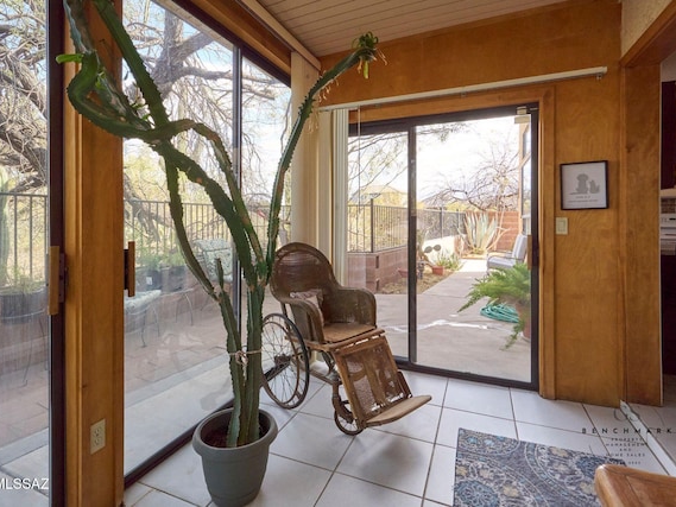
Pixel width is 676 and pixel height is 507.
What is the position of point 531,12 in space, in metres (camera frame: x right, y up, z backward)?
(1.35, 1.69, -2.40)

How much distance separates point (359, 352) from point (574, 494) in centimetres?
116

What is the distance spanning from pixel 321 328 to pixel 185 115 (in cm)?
147

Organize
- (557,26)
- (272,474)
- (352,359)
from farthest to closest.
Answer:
(557,26), (352,359), (272,474)

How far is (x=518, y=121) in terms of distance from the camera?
8.42 feet

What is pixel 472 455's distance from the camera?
5.97 feet

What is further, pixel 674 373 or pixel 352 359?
pixel 674 373

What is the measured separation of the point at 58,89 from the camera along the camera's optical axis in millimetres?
1265

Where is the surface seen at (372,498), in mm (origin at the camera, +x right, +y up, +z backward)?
(154, -1116, -1529)

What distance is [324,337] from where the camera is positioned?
205 cm

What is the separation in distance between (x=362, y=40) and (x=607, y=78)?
5.90 ft

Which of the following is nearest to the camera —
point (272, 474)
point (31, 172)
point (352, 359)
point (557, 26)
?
point (31, 172)

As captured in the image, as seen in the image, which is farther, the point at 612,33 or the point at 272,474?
the point at 612,33

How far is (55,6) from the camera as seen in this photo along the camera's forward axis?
125 centimetres

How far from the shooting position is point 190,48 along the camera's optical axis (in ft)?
6.29

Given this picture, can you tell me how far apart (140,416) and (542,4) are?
3.55 metres

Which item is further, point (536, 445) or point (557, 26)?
point (557, 26)

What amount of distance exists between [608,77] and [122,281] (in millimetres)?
3132

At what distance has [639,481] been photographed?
612 millimetres

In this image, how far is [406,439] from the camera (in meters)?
1.96

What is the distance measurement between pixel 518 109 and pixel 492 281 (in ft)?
4.32

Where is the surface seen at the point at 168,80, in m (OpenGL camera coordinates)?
(-0.93, 0.94, -1.78)

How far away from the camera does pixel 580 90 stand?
232cm
